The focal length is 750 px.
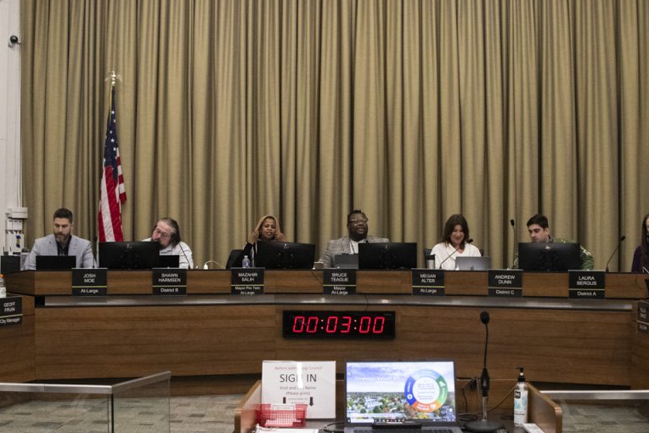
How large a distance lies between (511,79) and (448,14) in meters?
0.92

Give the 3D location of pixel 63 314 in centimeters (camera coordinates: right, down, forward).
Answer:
(-178, 67, 509)

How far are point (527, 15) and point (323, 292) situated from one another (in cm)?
395

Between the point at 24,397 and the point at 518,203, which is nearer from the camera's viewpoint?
the point at 24,397

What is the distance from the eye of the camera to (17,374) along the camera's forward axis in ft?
16.1

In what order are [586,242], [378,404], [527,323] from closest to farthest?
[378,404] → [527,323] → [586,242]

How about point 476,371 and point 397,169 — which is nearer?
point 476,371

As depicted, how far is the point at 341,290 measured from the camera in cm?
524

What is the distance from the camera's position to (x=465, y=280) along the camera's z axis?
5.20 metres

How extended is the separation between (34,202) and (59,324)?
3.02 metres

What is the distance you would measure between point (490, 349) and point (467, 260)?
0.65 m

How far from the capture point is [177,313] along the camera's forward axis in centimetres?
521

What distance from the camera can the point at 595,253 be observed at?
7.37 m

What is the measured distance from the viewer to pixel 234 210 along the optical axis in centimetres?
763

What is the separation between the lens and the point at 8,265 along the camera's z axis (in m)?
6.56

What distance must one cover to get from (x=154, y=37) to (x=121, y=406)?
18.3 feet

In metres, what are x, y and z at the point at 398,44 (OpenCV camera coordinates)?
(0.75, -1.73, 7.60)

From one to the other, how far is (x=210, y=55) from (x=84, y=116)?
4.78 feet

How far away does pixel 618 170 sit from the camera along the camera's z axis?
750 centimetres

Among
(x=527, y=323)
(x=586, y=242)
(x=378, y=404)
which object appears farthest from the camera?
(x=586, y=242)

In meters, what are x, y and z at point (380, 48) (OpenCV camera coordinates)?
(0.56, -1.70, 7.64)

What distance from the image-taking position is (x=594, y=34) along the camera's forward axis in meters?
7.46

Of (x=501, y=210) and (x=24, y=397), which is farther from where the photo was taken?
(x=501, y=210)
